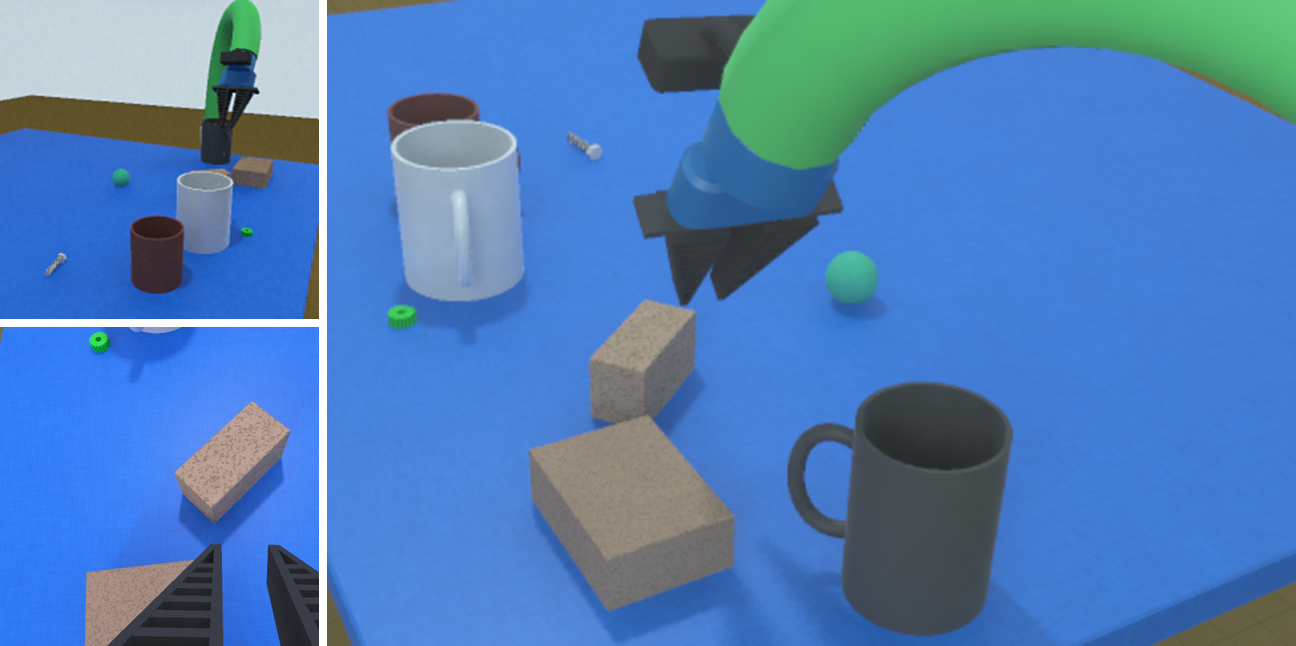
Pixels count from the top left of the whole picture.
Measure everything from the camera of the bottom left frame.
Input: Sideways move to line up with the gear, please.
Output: left 5.1 inches
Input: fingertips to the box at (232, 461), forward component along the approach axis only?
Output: roughly 4.4 inches
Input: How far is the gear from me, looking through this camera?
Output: roughly 13.1 inches
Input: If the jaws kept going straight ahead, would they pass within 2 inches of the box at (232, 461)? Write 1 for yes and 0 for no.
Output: 1
